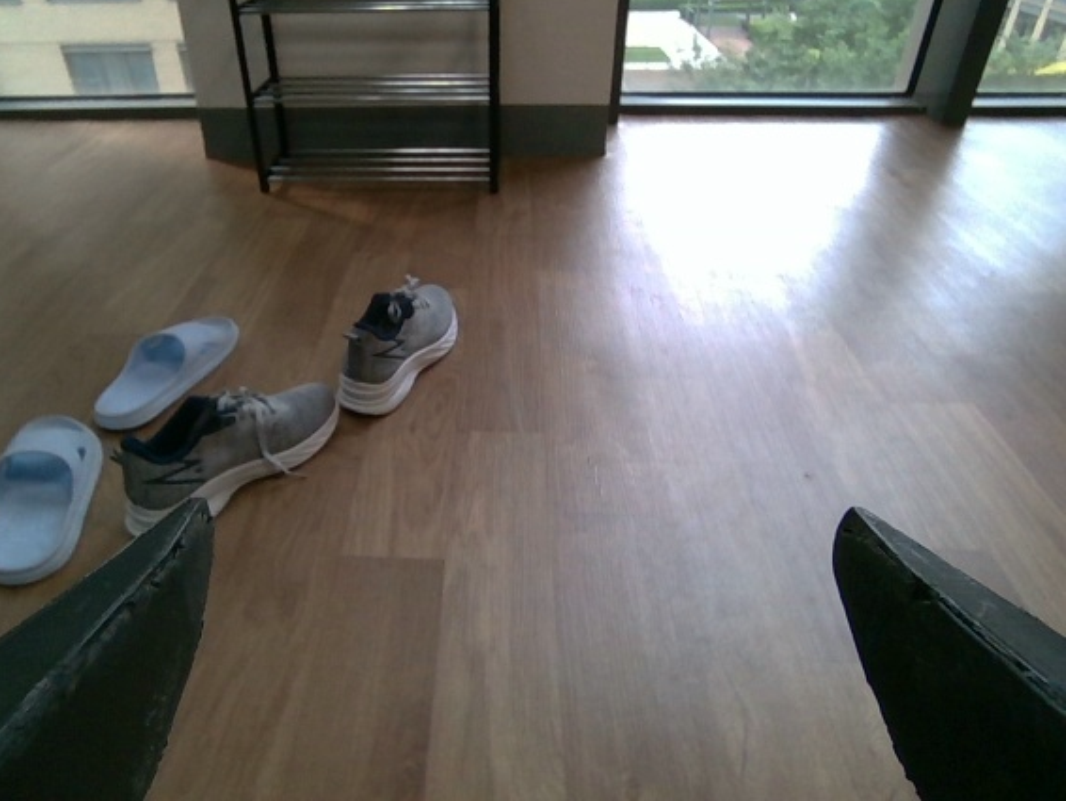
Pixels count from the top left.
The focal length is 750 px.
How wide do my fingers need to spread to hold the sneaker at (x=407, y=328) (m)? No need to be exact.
0.10 m
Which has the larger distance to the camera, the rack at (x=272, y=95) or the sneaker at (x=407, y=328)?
The rack
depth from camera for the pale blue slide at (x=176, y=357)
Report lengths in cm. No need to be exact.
96 cm
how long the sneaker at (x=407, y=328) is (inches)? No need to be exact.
8 in
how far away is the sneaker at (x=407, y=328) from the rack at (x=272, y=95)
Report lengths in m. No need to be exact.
0.96 m
